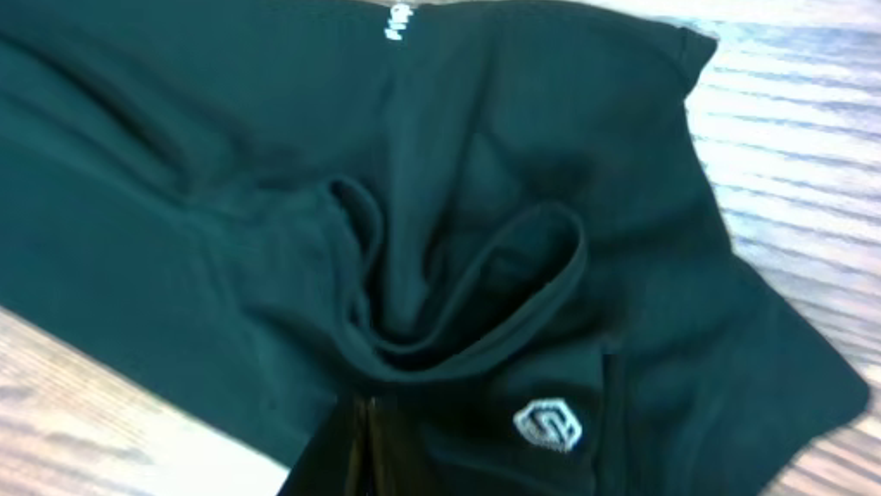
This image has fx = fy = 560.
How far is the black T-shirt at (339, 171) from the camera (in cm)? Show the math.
True size: about 19.8 cm
Opposite edges: (301, 447), (363, 4)
Apparent size = sqrt((363 - 301)^2 + (447 - 4)^2) = 447 px
Distance = focal length * true size / apparent size = 560 * 19.8 / 447 = 24.8 cm
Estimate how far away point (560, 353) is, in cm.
20.9
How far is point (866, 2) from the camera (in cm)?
19.5
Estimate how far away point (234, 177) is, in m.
0.26
